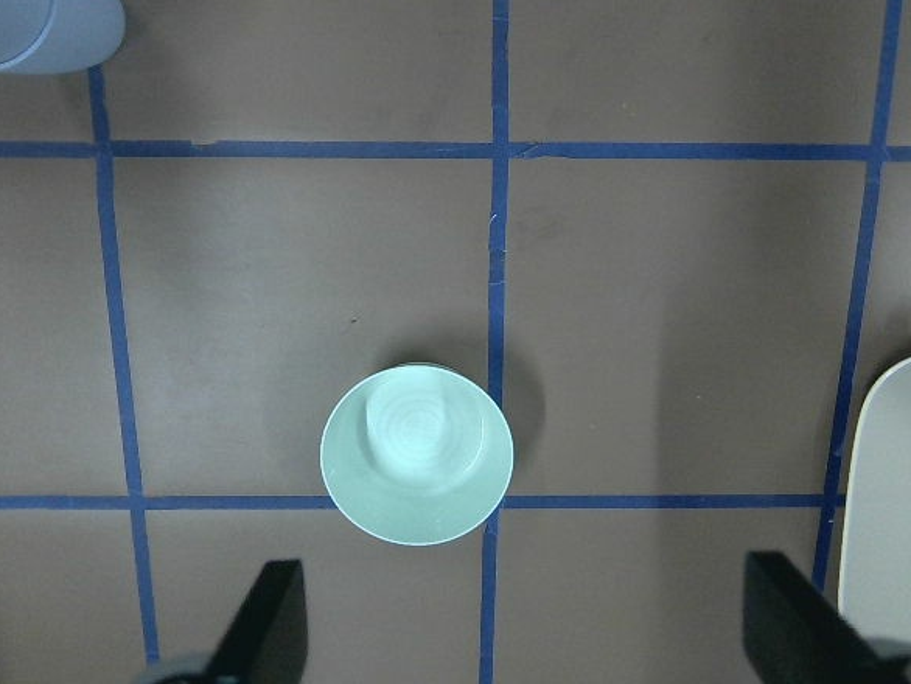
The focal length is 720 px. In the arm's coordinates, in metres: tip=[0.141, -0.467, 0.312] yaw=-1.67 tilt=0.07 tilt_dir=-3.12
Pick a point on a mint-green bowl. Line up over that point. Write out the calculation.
Mint-green bowl: pixel (417, 442)
Spot straight below the gripper: (482, 323)
Gap right in the picture: about -0.044 m
Gap up in the picture: about -0.081 m
Picture right, in the arm's axes = (cos(yaw), sin(yaw)) = (cos(-1.67), sin(-1.67)) = (-0.099, -0.995)
Picture up, in the arm's axes = (-sin(yaw), cos(yaw)) = (0.995, -0.099)
Move = gap right * picture right + gap up * picture up = -0.044 * (-0.099, -0.995) + (-0.081) * (0.995, -0.099) = (-0.076, 0.052) m
Target = tip + move = (0.141, -0.467) + (-0.076, 0.052) = (0.065, -0.415) m
Distance to move = sqrt((-0.076)^2 + 0.052^2) = 0.092 m
Already lined up (within 0.02 m)? 0.092 >= 0.02, so no
